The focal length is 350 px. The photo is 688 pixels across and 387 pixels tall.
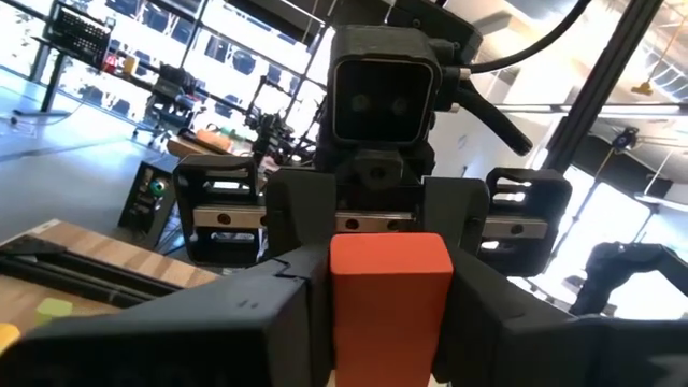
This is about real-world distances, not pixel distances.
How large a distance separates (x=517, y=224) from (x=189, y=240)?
0.16m

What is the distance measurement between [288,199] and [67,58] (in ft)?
15.63

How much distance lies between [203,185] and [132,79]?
14.359 feet

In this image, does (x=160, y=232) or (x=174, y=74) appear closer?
(x=160, y=232)

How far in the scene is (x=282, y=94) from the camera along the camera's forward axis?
4103mm

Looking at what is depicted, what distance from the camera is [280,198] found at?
145 mm

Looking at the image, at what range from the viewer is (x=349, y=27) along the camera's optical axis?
0.531ft

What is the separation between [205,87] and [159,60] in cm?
53.2

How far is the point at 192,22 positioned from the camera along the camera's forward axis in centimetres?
383.1

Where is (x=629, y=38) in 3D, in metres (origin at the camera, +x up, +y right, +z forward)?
(0.247, 0.438, 0.536)

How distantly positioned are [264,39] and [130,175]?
212.2cm

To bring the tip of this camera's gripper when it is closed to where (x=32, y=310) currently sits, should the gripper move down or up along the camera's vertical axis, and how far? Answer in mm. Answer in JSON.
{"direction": "down", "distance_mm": 127}

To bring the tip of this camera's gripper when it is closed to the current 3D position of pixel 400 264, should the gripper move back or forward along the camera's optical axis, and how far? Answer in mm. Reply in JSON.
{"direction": "back", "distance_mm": 30}

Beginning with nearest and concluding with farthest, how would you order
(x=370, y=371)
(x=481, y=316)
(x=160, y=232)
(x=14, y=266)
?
(x=481, y=316), (x=370, y=371), (x=14, y=266), (x=160, y=232)

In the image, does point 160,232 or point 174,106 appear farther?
point 174,106

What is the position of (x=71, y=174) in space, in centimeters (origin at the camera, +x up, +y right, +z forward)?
(17.8, -217.2, 271.2)

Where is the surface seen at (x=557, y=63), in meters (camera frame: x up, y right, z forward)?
(1.384, 2.178, 3.581)

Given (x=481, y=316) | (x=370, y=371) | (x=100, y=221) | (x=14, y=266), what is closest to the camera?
(x=481, y=316)

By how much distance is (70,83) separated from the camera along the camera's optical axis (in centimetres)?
370.1

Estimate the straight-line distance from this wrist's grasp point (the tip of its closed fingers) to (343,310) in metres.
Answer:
0.03

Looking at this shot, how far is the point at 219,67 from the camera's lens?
397.0 cm

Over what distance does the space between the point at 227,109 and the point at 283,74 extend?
0.77 metres

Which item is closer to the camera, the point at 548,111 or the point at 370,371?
the point at 370,371

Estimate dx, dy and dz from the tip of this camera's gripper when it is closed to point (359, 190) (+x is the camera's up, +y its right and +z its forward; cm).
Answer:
(2.2, -0.4, 5.4)

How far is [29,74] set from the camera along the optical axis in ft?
11.56

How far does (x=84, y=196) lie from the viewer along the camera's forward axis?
8.161ft

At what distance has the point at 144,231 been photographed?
2.37m
